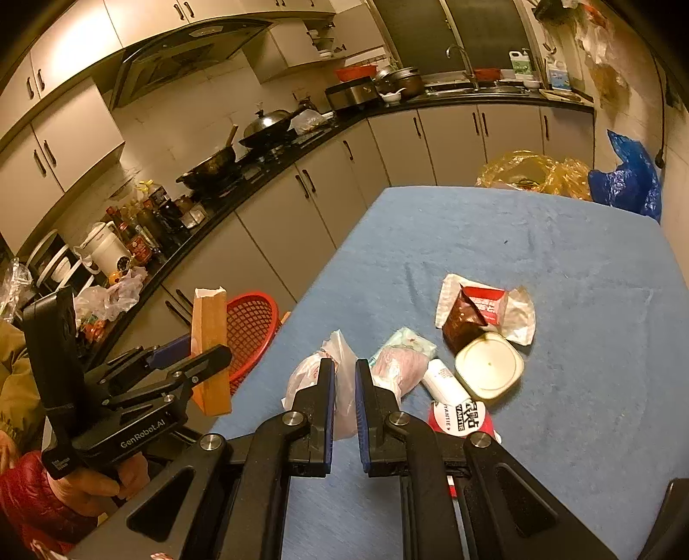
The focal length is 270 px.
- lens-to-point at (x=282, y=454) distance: 0.06 m
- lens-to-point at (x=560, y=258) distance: 0.30 m
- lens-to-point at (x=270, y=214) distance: 1.07 m
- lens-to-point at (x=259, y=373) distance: 0.36 m
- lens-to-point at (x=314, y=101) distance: 1.72 m
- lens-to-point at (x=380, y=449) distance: 0.07 m
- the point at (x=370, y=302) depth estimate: 0.38 m
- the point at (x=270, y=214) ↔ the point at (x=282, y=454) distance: 1.12 m
